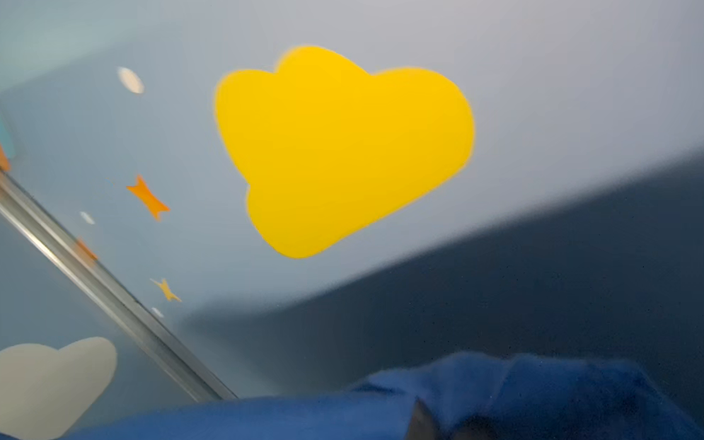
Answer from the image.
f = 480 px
Quick one: depth of the point at x=190, y=82? Report lengths in inches. Leave out the unit.
11.7

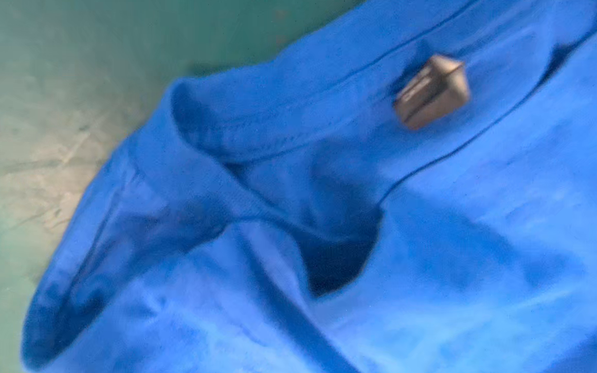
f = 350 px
Quick one: depth of the point at x=112, y=44? Report lengths in inches. Leave out the unit.
3.5

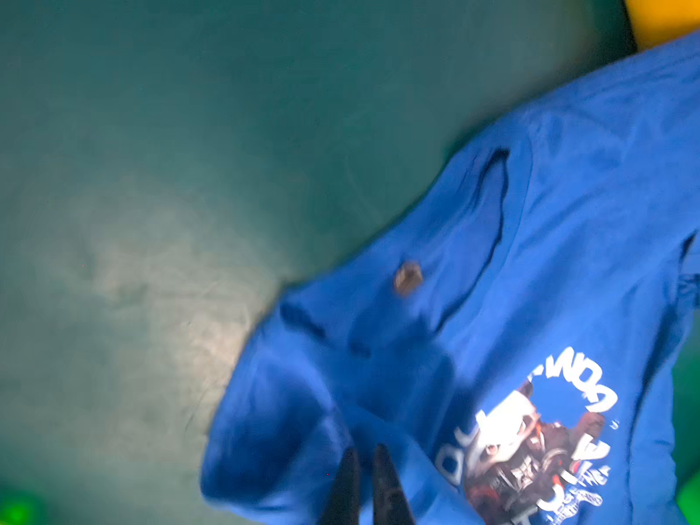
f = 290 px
Quick one: depth of the point at x=596, y=185? Report lengths in inches. Leave out the unit.
6.8

